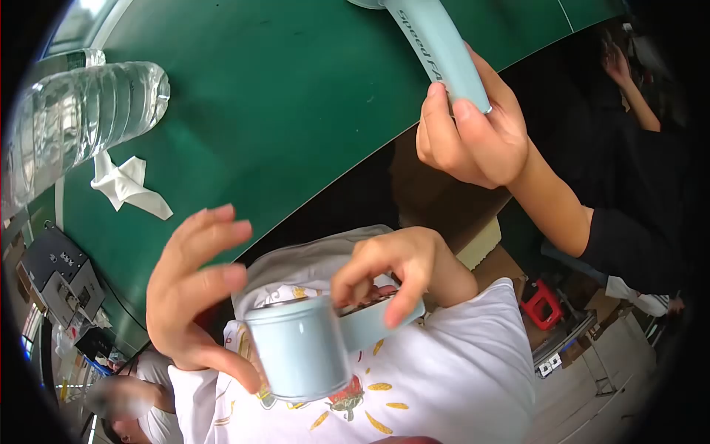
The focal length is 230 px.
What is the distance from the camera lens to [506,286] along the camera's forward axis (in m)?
0.26

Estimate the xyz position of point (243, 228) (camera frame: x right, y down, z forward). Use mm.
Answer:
(-59, 7, 115)

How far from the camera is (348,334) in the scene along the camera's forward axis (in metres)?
0.13

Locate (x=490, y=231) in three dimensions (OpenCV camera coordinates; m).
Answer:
(0.634, 0.073, 0.882)

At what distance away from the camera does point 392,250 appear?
0.589ft

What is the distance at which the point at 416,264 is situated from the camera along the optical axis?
182 mm

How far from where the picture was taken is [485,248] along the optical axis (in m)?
0.92

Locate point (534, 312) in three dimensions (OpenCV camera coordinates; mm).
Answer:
(1974, 1048, 1654)

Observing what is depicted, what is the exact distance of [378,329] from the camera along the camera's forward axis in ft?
0.50

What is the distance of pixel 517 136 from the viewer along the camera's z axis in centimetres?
12.0

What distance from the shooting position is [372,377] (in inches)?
6.49

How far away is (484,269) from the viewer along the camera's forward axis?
0.96 meters
